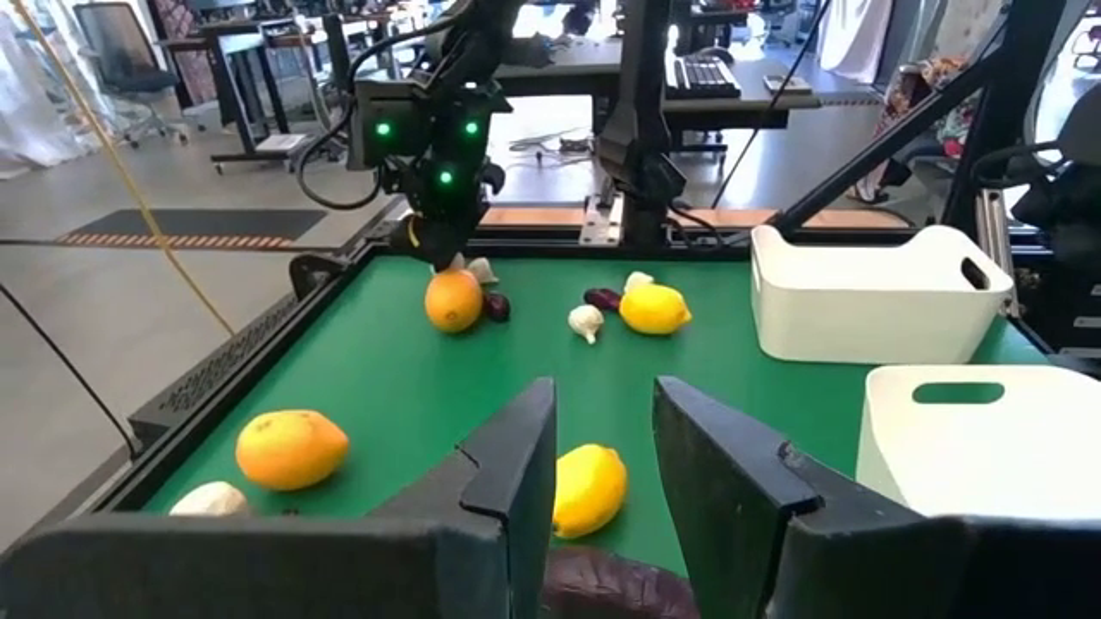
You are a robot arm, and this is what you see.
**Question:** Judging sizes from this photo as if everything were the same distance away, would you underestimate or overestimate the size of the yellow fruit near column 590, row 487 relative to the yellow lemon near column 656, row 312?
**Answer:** Overestimate

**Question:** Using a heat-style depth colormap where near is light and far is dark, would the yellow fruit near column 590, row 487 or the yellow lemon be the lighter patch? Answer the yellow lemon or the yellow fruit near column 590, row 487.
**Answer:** The yellow fruit

